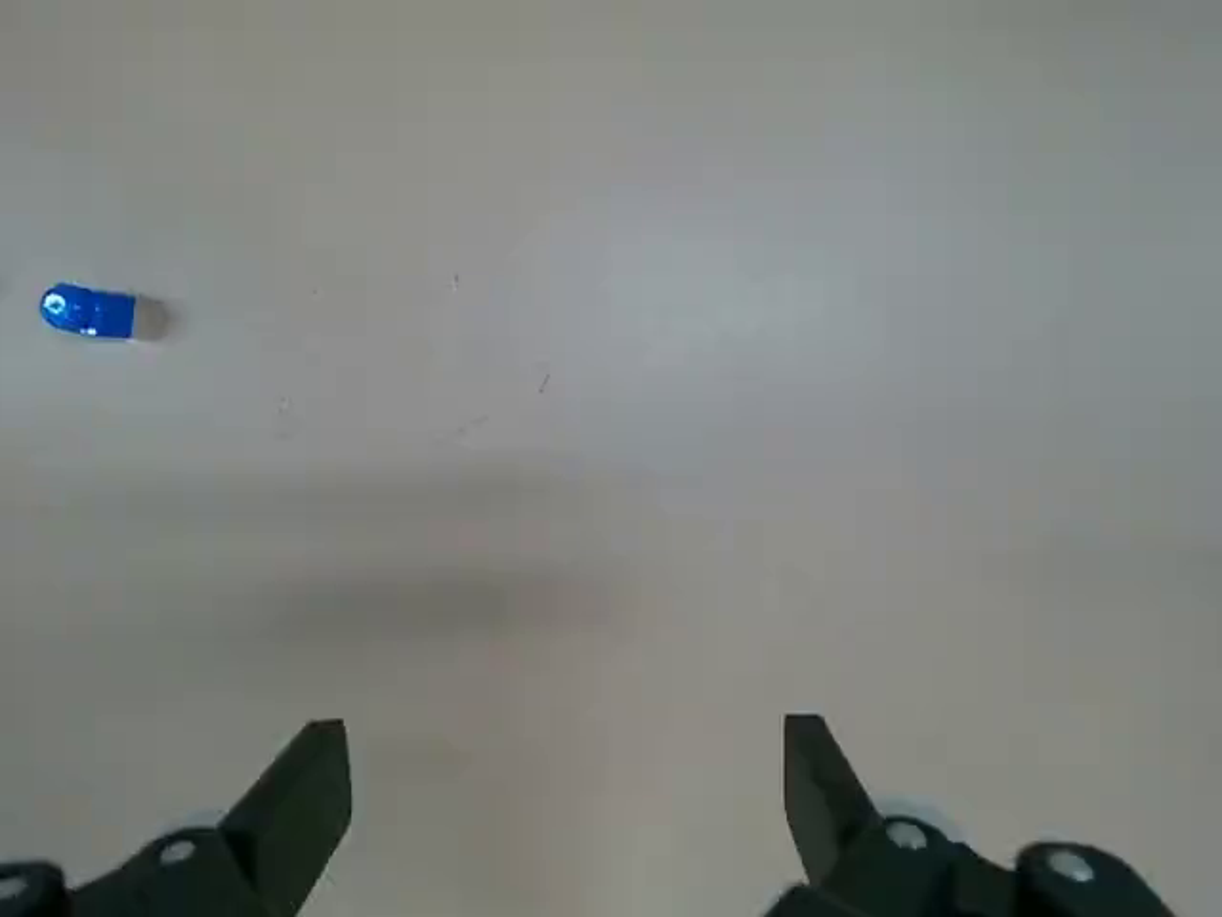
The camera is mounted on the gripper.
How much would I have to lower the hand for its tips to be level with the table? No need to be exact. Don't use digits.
forty-one centimetres
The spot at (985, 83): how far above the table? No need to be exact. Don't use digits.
zero centimetres
